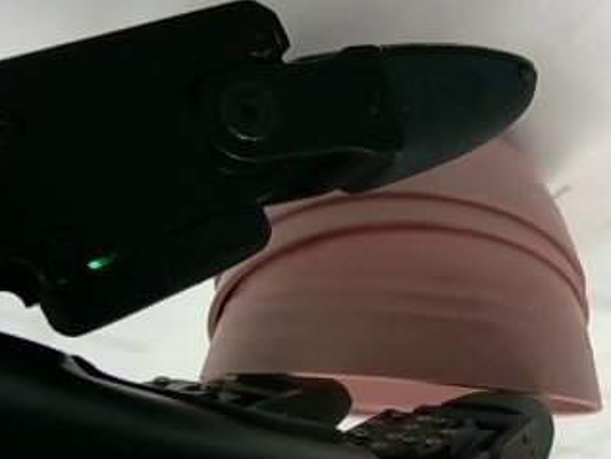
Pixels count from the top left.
pixel (4, 39) vs pixel (606, 315) closest: pixel (4, 39)
pixel (608, 161) camera range (centimeters): 27.0
sensor-to-pixel (610, 222) distance (centimeters): 30.2
